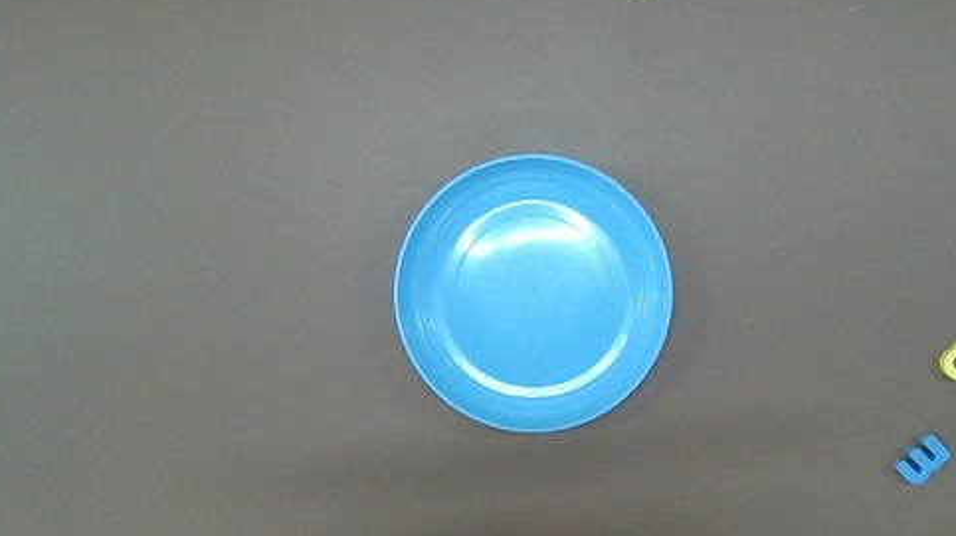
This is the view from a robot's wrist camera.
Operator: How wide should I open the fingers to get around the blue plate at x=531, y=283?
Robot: ~197 millimetres
